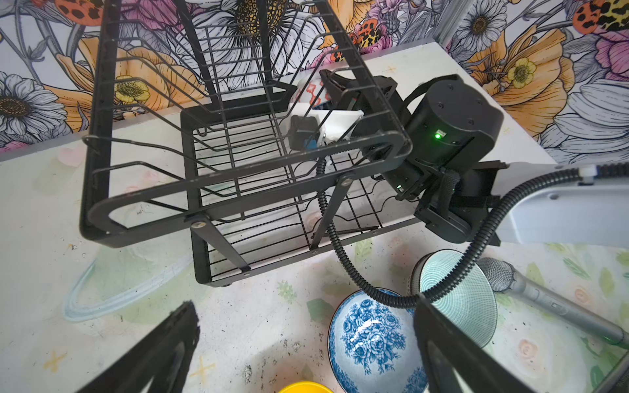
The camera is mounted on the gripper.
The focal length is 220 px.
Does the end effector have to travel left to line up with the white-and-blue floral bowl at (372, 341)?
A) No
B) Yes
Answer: A
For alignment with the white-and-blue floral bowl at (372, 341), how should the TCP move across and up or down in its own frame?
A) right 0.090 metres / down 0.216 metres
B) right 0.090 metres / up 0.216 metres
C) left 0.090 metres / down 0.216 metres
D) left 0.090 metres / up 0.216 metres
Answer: A
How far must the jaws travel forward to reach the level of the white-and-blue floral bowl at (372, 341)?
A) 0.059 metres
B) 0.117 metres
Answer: B
